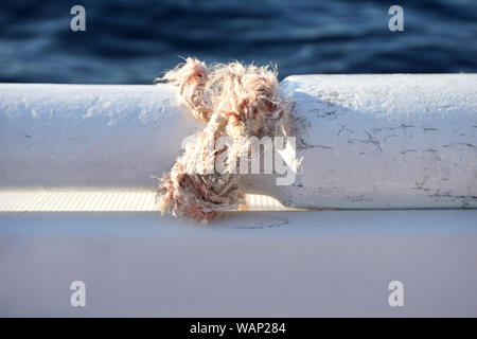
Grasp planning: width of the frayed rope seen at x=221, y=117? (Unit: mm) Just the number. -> 75
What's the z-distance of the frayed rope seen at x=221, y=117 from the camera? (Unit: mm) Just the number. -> 557
